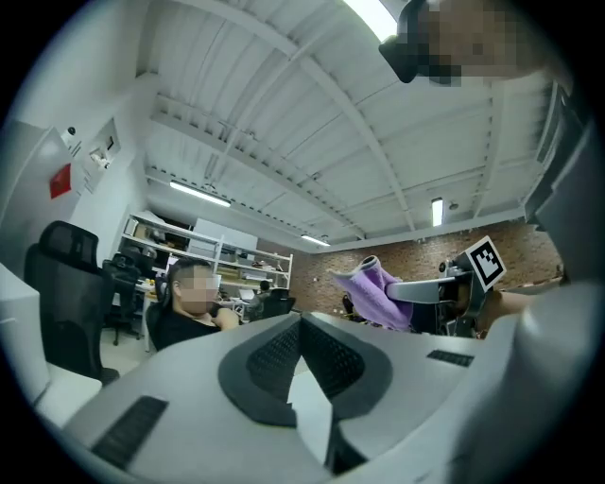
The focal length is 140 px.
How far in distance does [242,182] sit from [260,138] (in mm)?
1695

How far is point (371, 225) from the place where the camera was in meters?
5.75

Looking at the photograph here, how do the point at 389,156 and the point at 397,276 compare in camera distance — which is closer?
the point at 389,156

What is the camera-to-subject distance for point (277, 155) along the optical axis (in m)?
2.86

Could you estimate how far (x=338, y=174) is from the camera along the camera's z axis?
3.28m

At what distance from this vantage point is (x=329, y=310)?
682.7 cm

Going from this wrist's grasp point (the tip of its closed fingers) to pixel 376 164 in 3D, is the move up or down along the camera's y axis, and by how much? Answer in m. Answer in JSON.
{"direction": "up", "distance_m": 1.788}

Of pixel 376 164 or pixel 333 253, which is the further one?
pixel 333 253

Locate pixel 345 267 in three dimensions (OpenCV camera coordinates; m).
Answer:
(2.051, 1.334, 6.930)

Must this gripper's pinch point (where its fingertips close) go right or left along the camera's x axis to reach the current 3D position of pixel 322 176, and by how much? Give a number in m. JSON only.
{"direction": "right", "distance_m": 0.454}

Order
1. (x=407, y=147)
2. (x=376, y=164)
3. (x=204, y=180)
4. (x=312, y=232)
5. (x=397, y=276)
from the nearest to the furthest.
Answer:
(x=407, y=147) < (x=376, y=164) < (x=204, y=180) < (x=397, y=276) < (x=312, y=232)

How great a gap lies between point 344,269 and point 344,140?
19.131ft

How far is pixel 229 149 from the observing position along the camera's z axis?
2500 mm

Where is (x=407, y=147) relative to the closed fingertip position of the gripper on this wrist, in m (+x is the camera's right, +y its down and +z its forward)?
(2.088, -1.955, 2.104)

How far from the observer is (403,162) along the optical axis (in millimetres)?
2577

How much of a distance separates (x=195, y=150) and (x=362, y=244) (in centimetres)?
700.9

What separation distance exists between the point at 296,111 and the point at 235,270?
4.55m

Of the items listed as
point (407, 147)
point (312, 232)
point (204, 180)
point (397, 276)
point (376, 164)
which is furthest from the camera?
point (312, 232)

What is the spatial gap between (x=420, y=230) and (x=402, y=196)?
103.32 inches

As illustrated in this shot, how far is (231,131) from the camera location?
2.24 m

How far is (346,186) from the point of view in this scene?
12.097 ft

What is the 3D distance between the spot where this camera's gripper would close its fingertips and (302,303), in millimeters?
8854

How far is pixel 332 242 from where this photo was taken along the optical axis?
25.857 ft

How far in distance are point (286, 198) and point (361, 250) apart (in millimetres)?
4331

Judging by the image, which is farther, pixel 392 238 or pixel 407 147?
pixel 392 238

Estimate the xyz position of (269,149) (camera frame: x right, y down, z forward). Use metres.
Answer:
(-0.741, -1.965, 2.707)

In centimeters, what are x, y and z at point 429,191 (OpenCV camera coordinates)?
(357.6, -143.3, 318.9)
